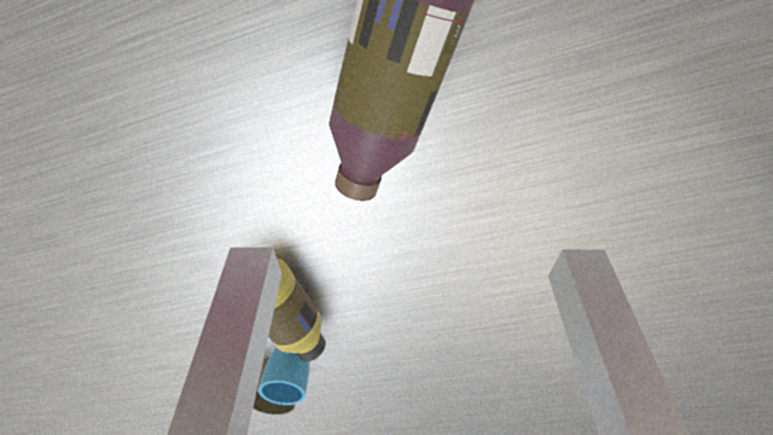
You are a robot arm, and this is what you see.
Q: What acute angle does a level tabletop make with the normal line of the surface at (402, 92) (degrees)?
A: ~77 degrees
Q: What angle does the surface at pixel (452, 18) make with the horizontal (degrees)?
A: ~40 degrees
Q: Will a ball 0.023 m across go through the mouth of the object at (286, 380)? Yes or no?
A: Yes
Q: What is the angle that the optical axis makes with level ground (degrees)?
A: ~51 degrees
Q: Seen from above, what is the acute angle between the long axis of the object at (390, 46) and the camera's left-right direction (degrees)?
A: ~73 degrees
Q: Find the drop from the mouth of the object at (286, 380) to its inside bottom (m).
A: ~0.048 m
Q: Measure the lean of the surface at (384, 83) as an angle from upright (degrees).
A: ~82 degrees
